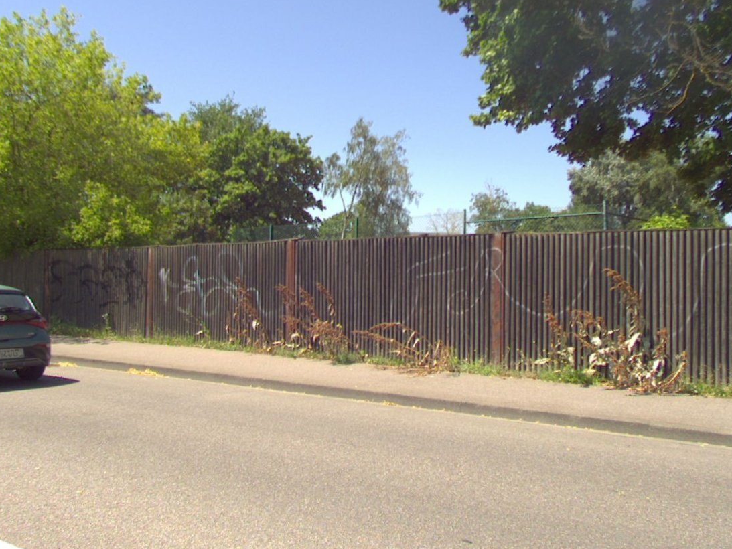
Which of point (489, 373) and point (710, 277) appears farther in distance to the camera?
point (489, 373)

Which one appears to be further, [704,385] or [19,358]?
[704,385]

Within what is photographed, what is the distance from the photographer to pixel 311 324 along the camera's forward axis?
1208cm

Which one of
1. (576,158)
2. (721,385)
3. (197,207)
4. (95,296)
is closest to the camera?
(721,385)

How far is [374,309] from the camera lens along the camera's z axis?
11.4 m

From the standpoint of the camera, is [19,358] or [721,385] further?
[721,385]

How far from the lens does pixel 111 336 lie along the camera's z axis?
583 inches

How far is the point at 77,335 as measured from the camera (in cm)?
876

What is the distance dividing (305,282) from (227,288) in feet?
6.49

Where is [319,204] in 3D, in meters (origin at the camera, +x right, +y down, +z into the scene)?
(-5.00, -7.12, 69.87)

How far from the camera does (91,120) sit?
16.5 meters

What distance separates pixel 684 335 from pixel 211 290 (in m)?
8.51

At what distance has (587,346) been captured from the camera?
874 centimetres

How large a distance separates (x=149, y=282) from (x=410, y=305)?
6.53 meters

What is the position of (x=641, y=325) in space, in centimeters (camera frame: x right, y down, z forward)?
(355, 64, 900)

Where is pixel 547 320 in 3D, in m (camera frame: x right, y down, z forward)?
(2.60, 0.64, 9.91)

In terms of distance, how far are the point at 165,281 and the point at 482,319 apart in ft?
23.8

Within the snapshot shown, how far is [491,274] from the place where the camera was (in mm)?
10393

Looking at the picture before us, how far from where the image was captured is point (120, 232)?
48.9 ft

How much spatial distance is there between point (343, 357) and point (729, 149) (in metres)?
10.8

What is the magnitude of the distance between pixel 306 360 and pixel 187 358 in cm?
220

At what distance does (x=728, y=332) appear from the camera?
8744 millimetres

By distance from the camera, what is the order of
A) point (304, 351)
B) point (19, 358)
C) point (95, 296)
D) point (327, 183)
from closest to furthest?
point (19, 358), point (304, 351), point (95, 296), point (327, 183)
